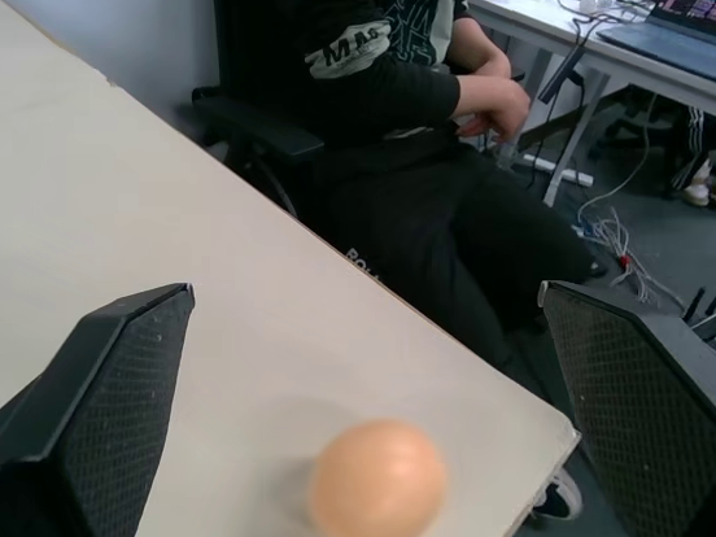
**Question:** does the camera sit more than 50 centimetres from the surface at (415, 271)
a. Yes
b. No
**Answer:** a

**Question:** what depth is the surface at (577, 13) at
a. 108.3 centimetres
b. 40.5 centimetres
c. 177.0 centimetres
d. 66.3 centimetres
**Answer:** a

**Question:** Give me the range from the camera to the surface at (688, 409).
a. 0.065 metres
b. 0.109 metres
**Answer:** a

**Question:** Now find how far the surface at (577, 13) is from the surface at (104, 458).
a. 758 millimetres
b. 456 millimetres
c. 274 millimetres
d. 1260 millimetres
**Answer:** d

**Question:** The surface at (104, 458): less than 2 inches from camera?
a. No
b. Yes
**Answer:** a

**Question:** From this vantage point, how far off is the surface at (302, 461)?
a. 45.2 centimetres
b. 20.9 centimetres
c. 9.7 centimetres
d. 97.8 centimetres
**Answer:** b

